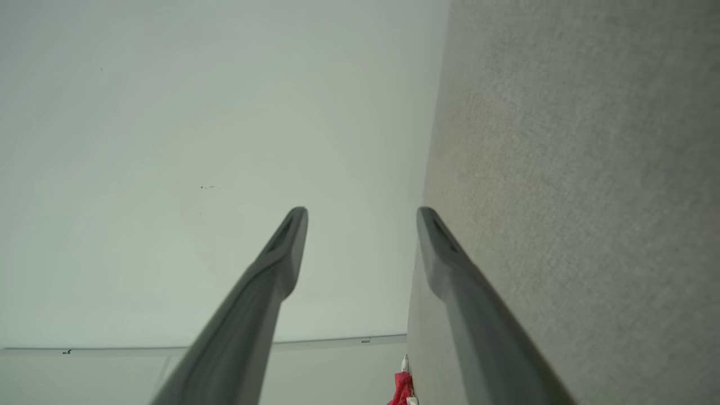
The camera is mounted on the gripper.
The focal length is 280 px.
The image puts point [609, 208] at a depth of 0.13 meters.
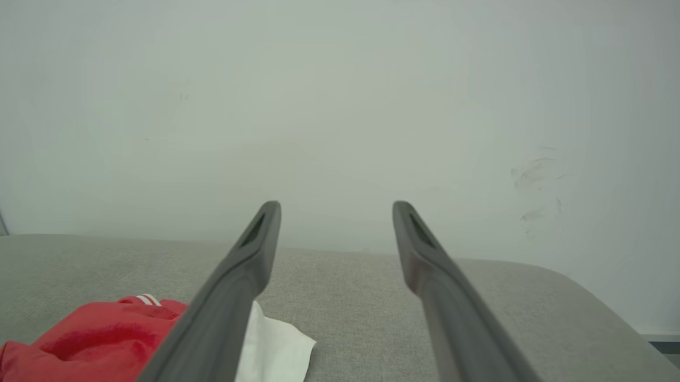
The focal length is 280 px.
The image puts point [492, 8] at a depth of 0.51 meters.
